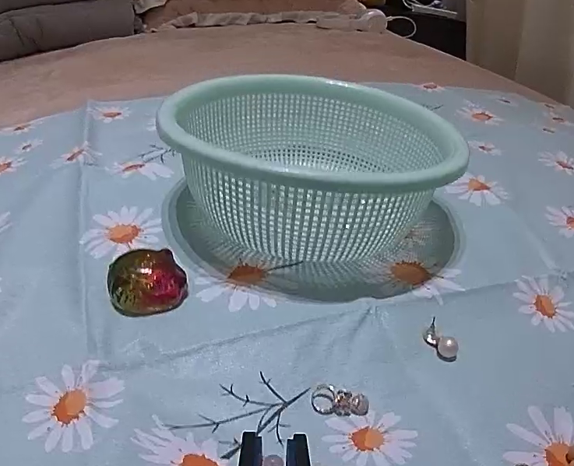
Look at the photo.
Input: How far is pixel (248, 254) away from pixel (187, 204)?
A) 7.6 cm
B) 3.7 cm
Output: A)
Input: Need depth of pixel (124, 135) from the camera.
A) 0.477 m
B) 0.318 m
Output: A)
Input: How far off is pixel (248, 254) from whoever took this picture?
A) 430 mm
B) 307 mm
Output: B)
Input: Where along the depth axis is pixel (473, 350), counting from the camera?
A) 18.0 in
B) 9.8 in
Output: B)
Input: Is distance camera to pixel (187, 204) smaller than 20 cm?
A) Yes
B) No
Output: B)
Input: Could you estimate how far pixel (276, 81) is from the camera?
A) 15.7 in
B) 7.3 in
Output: A)
